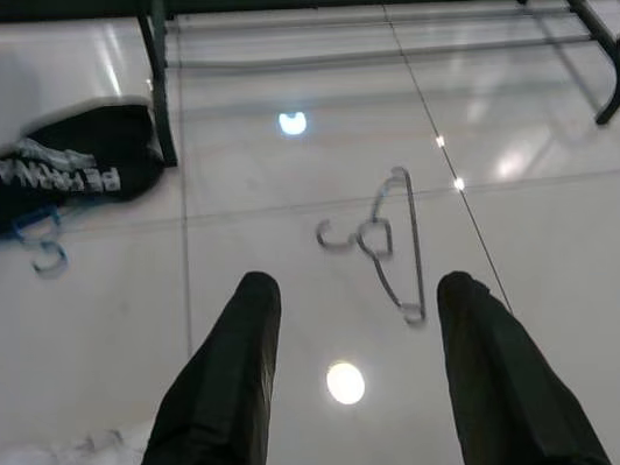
Q: Estimate the camera's range to the spot at (526, 110).
(a) 60 centimeters
(b) 103 centimeters
A: b
Q: What's the depth to the spot at (184, 99)?
(a) 101 centimeters
(b) 202 centimeters
(c) 404 centimeters
(d) 51 centimeters
A: a
Q: Ranking the spot at (229, 267) and the spot at (402, 164) by distance from the camera, which comes out farther?
(a) the spot at (402, 164)
(b) the spot at (229, 267)
A: a
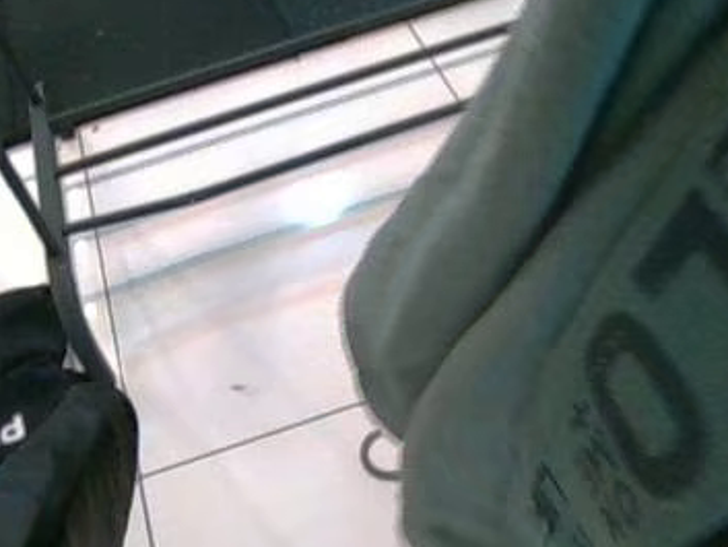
Q: Estimate the camera's range to the spot at (194, 145).
(a) 198 centimeters
(b) 339 centimeters
(c) 580 centimeters
(d) 116 centimeters
A: d
Q: What's the depth to the spot at (351, 508)?
(a) 53 centimeters
(b) 34 centimeters
(c) 83 centimeters
A: c
Q: Ranking the spot at (114, 275) and the printed grey cloth near (681, 277) by distance from the camera, which comes out farther?
(a) the printed grey cloth near (681, 277)
(b) the spot at (114, 275)
A: b
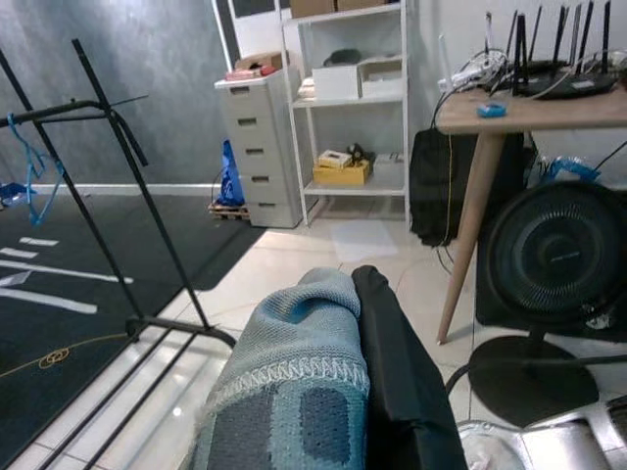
Q: Estimate the camera's range to the wooden table near (529, 107).
(a) 103 centimeters
(b) 59 centimeters
A: a
Q: What's the depth to the fan near (558, 263)?
(a) 92 centimeters
(b) 146 centimeters
A: a
Q: Ranking the spot at (361, 323) and the spot at (568, 85) by distance from the camera, which comes out farther?
(a) the spot at (568, 85)
(b) the spot at (361, 323)
A: a
